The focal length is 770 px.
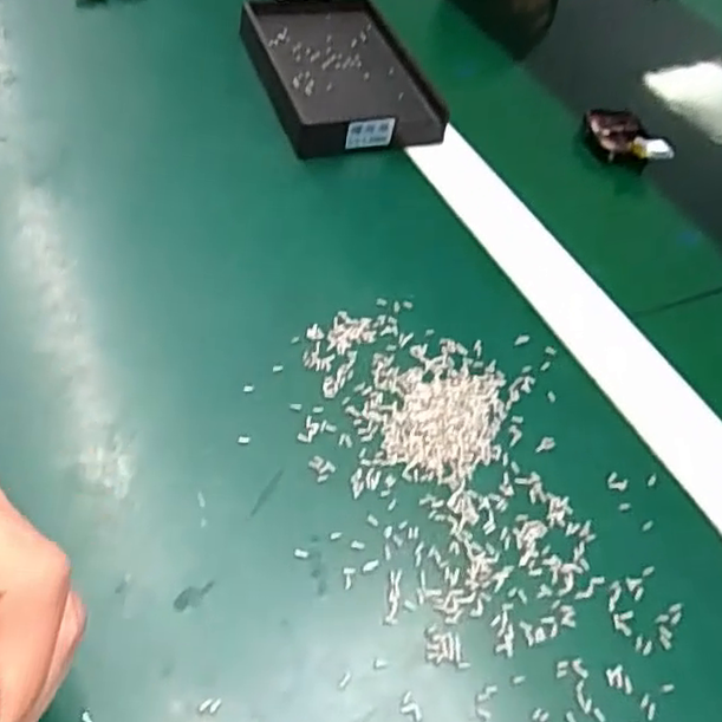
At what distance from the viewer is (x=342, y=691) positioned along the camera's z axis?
0.26 m

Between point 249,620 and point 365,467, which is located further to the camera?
point 365,467

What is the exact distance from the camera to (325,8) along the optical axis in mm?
489

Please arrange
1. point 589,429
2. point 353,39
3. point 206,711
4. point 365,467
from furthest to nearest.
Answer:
1. point 353,39
2. point 589,429
3. point 365,467
4. point 206,711

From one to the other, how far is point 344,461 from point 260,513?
4.0cm

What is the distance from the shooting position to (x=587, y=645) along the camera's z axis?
0.28 m

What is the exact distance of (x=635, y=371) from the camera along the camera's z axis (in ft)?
1.23

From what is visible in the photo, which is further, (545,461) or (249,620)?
(545,461)

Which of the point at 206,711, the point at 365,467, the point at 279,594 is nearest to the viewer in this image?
the point at 206,711

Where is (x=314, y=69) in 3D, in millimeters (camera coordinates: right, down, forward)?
(-28, -179, 454)

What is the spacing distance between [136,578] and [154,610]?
0.042 feet

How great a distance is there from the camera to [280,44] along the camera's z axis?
45.6 centimetres

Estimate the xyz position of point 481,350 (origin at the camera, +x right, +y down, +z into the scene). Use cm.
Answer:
(5.3, -0.6, 35.4)

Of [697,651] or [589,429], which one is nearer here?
[697,651]

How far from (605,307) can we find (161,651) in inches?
10.40

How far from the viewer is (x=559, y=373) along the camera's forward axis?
35.8cm

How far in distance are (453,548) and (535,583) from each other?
1.22 inches

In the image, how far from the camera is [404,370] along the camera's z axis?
0.34 metres

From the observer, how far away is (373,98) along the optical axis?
1.451 feet

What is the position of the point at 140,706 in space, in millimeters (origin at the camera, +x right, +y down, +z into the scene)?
(-69, 105, 247)

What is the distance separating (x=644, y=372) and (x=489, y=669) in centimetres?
16.8

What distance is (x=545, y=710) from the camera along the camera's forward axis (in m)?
0.27

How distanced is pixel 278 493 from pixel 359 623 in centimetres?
5.4
